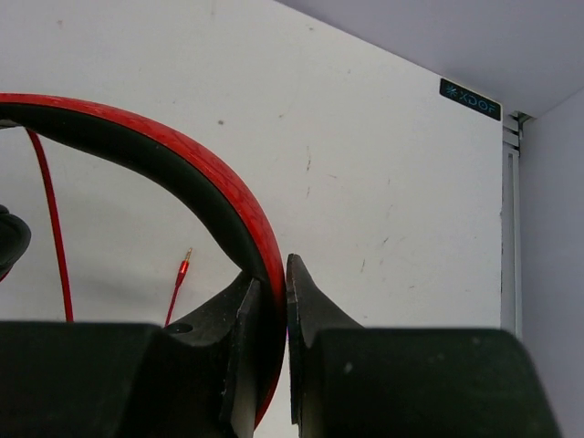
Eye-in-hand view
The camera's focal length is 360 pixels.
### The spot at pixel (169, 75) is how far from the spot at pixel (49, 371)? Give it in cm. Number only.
44.0

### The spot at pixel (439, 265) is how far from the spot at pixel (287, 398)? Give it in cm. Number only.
23.5

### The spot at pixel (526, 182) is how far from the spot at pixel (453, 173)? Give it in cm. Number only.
15.1

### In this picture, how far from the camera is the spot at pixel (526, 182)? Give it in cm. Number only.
54.1

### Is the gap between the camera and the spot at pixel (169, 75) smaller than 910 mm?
yes

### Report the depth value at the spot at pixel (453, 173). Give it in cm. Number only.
48.3

